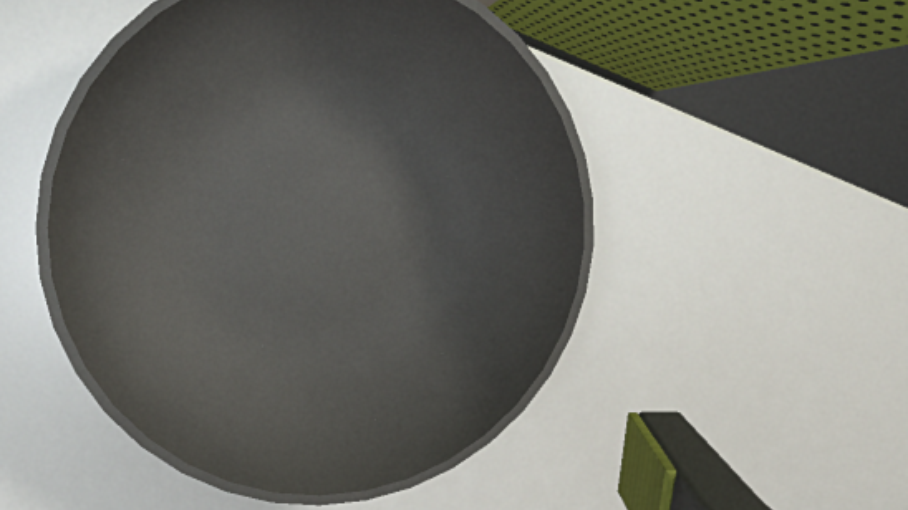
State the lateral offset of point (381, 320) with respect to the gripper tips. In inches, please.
Right: 0.6 in.
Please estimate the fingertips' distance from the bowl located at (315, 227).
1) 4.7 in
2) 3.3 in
1)
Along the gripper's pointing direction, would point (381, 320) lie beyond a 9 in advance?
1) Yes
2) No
2)
